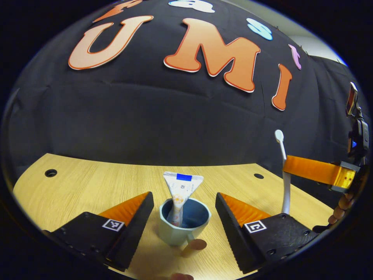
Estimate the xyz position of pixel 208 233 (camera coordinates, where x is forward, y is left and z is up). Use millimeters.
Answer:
(211, -55, -250)

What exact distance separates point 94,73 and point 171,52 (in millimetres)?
278

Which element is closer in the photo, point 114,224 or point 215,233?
point 114,224

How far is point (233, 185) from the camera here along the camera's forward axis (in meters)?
0.450

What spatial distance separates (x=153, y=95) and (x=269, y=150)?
0.761 meters

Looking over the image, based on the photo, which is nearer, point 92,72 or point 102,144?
point 92,72

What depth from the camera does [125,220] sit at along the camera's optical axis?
7.4 centimetres

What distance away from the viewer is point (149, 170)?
46.0cm

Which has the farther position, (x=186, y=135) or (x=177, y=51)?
(x=186, y=135)

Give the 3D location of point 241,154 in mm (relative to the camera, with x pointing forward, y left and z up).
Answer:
(616, -292, -87)

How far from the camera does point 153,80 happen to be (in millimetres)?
355

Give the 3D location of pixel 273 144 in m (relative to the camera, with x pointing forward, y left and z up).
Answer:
(0.675, -0.581, -0.030)

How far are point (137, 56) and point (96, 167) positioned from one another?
479 millimetres

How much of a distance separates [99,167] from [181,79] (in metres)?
0.477

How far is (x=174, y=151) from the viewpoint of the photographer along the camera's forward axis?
1.625ft

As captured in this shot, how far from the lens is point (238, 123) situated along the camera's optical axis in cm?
52.0

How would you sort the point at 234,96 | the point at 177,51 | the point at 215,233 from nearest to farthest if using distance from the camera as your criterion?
the point at 215,233
the point at 177,51
the point at 234,96

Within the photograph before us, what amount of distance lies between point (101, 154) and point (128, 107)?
24.8 cm

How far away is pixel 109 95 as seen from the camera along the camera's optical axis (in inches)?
13.14

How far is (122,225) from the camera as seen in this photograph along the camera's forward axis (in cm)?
6.1

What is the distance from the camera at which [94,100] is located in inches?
12.76

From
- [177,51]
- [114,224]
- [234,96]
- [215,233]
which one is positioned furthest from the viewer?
[234,96]

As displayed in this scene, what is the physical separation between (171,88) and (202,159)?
1.198 ft
